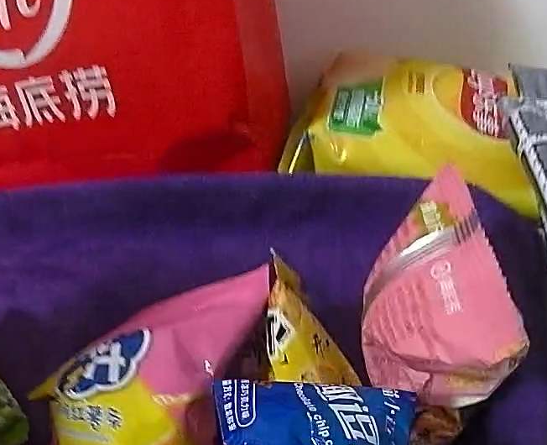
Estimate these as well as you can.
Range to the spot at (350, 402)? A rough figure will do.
5 in.
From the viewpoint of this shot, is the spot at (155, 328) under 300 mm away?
Yes.
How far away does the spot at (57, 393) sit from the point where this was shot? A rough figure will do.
6 in.
